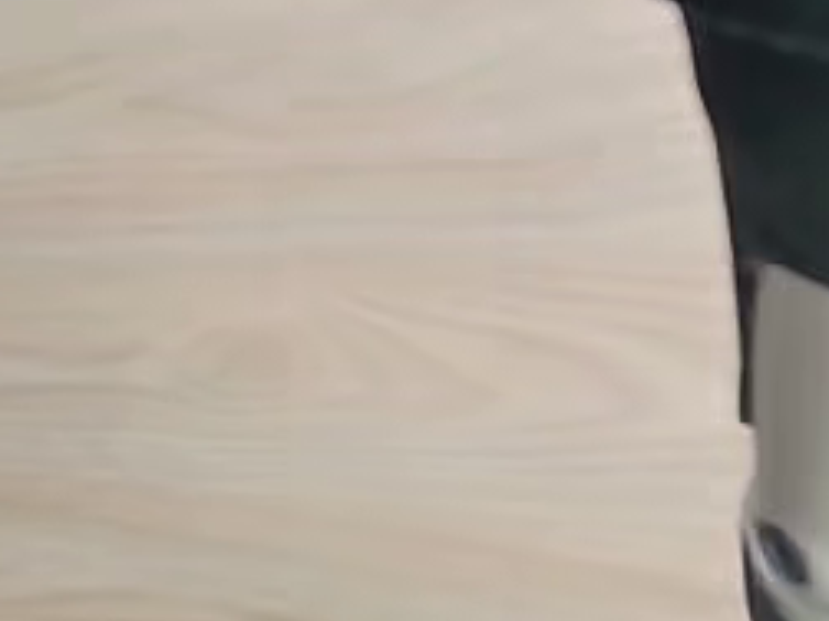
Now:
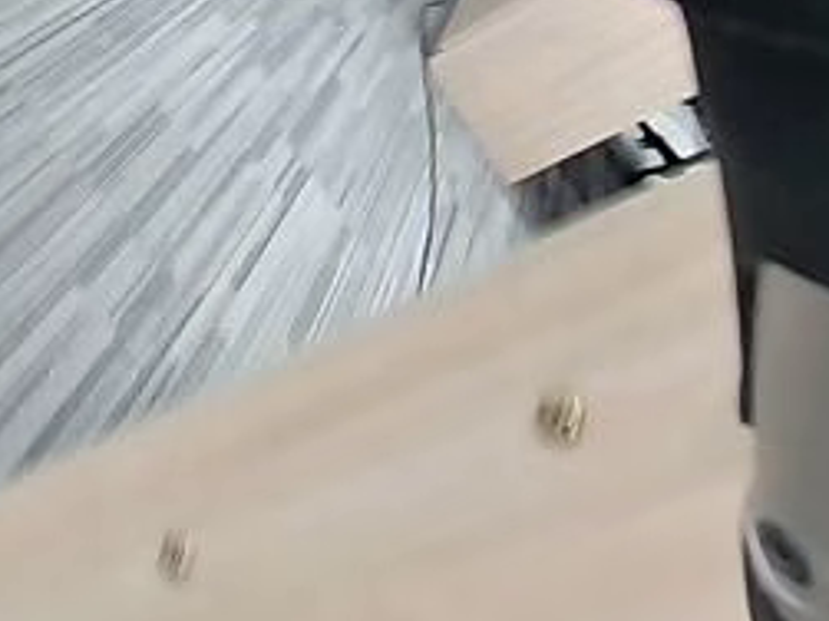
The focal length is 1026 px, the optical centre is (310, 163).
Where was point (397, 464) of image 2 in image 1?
out of view
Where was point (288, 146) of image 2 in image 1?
out of view
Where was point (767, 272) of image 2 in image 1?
on the gripper
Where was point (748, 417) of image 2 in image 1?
on the gripper
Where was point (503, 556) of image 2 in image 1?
out of view
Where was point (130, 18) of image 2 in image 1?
out of view
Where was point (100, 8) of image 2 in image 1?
out of view
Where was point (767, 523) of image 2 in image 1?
on the gripper
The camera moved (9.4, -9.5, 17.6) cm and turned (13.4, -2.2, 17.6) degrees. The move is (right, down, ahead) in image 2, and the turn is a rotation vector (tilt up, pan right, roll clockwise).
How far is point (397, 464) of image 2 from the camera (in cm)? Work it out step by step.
Same point in image 1: out of view, so can't triangulate
Depth by eye ≈ 17.7 cm
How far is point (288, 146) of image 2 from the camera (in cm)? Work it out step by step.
Same point in image 1: out of view, so can't triangulate
Depth by eye ≈ 159.2 cm
